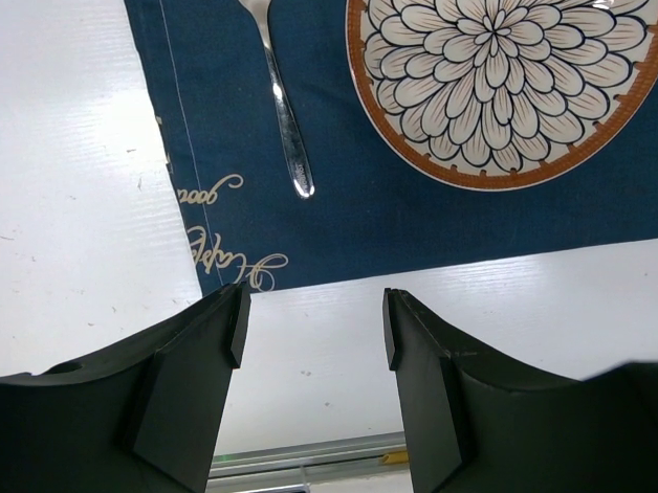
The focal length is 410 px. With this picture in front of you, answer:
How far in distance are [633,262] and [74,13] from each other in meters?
0.467

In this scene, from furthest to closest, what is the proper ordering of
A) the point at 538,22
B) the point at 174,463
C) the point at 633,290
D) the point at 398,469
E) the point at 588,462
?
1. the point at 398,469
2. the point at 633,290
3. the point at 538,22
4. the point at 174,463
5. the point at 588,462

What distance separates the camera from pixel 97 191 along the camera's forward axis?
1.017 ft

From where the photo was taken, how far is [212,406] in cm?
11.7

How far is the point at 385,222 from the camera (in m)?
0.324

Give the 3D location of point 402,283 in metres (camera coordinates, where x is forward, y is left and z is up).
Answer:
(0.346, -0.062, -0.031)

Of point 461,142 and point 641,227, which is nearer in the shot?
point 461,142

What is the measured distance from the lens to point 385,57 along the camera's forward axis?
27.3 cm

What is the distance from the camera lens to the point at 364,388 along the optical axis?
38.2 cm

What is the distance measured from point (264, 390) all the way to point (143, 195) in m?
0.202

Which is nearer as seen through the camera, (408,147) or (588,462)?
(588,462)

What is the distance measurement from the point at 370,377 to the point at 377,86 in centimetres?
25.0

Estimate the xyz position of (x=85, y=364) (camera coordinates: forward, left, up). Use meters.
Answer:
(0.078, 0.047, -0.023)

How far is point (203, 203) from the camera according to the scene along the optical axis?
1.029ft

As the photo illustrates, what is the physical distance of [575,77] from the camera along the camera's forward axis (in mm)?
285

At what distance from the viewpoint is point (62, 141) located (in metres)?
0.298

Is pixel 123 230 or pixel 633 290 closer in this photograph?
pixel 123 230

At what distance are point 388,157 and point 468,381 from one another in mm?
258

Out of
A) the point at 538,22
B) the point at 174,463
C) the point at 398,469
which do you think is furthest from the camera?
the point at 398,469

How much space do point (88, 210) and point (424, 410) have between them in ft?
1.017

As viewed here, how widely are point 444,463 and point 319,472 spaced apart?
0.394 metres

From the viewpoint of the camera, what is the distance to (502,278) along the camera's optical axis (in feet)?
1.144

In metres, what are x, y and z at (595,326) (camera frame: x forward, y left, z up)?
(0.368, -0.242, -0.072)
